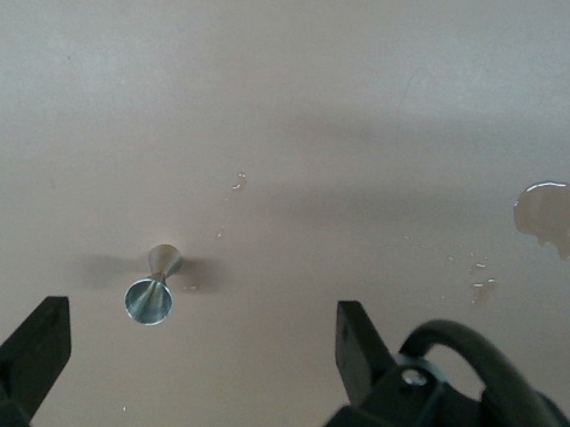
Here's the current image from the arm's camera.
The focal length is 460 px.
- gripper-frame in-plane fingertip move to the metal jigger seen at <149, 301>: left by 7.5 cm, then down by 11.9 cm
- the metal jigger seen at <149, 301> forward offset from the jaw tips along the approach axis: 29.3 cm
